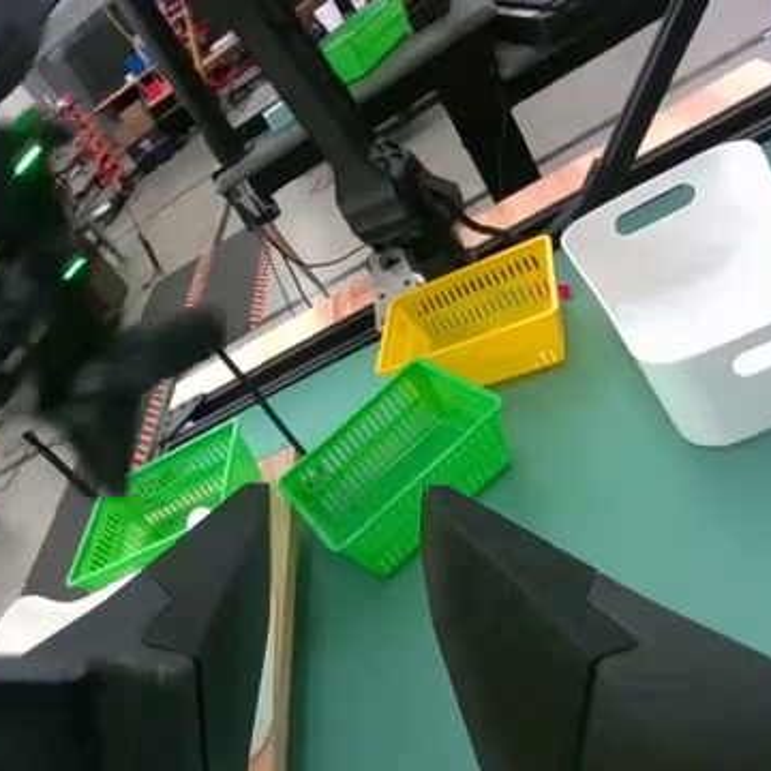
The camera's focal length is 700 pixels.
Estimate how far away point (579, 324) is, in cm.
56.7
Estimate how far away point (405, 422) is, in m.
0.581
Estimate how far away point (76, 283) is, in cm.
35.8
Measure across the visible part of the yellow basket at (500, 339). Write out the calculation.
Physical size ≈ 16.2 cm
Edges: (379, 353), (556, 297)
Size in the image = √((556 − 379)² + (353 − 297)²) = 186 px
